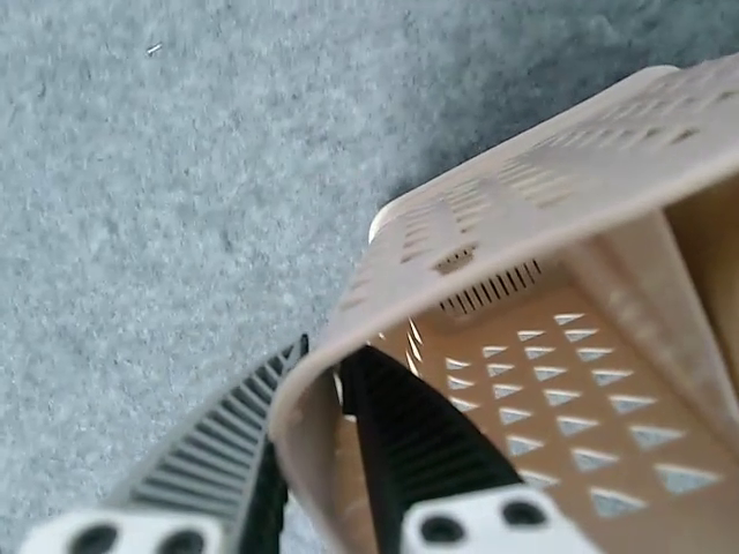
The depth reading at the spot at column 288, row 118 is 25.2 centimeters.
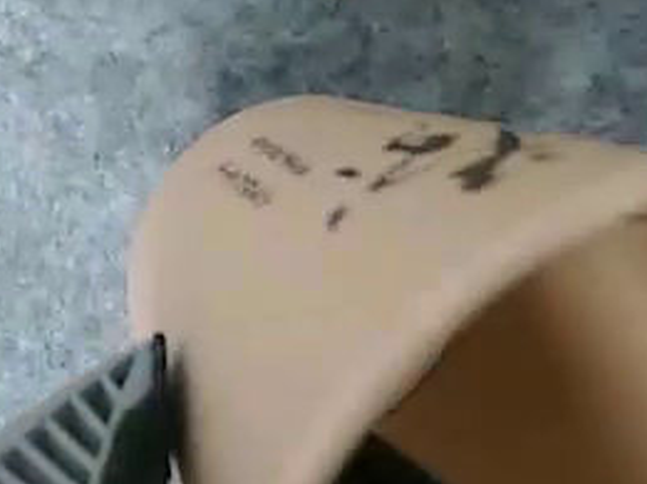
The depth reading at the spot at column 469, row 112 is 17.0 centimeters.
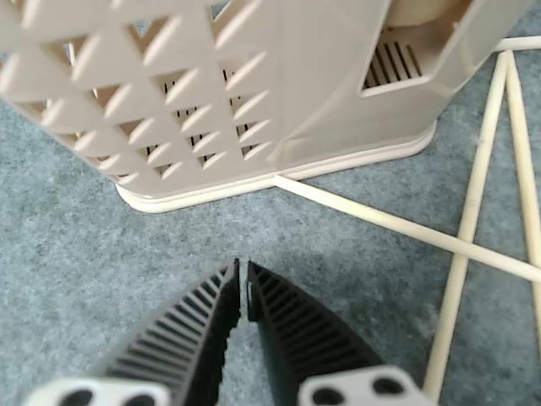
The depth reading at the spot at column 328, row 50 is 10.0 centimeters.
